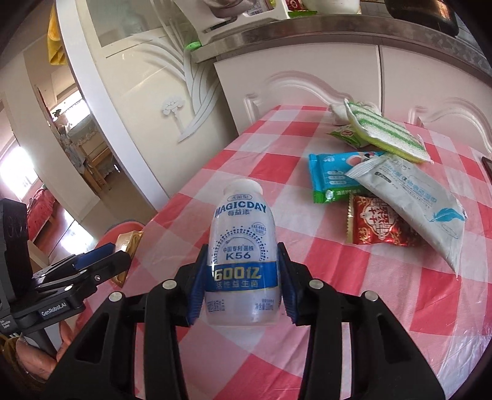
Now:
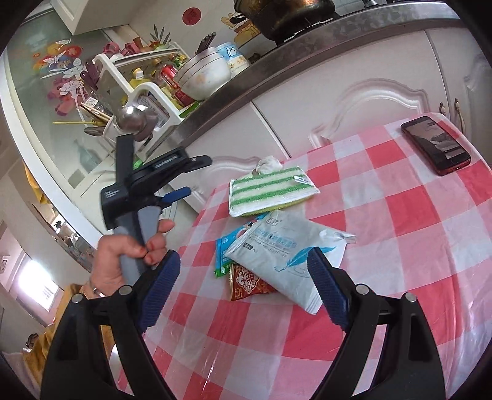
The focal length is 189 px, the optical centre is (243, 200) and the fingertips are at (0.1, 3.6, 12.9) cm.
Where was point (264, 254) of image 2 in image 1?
[407, 196]
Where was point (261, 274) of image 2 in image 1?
[415, 217]
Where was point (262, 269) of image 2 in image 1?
[414, 211]
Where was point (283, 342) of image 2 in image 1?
[412, 313]
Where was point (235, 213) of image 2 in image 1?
[369, 132]
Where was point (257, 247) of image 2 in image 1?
[395, 183]
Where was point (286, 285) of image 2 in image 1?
[441, 239]
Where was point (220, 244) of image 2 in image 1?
[316, 161]
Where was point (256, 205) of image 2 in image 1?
[387, 138]
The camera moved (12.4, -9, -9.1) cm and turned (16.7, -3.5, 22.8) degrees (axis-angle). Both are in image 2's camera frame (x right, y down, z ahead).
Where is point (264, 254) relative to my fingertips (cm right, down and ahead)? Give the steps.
Match in image 1: (407, 196)
Lens distortion: too large to triangulate
Estimated depth ≈ 20.8 cm
Right of the camera ≈ 2.4 cm
Down from the camera ≈ 6.2 cm
From the fingertips = (right, down, depth) - fingertips = (2.4, 6.2, 20.8) - (0.1, 3.6, 12.9) = (2.3, 2.6, 7.9) cm
Between the fingers? no
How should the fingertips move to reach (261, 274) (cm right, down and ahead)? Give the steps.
Match in image 1: (415, 217)
Lens distortion: too large to triangulate
Estimated depth ≈ 18.5 cm
Right of the camera ≈ 1.9 cm
Down from the camera ≈ 7.7 cm
From the fingertips = (right, down, depth) - fingertips = (1.9, 7.7, 18.5) - (0.1, 3.6, 12.9) = (1.8, 4.1, 5.6) cm
Between the fingers? no
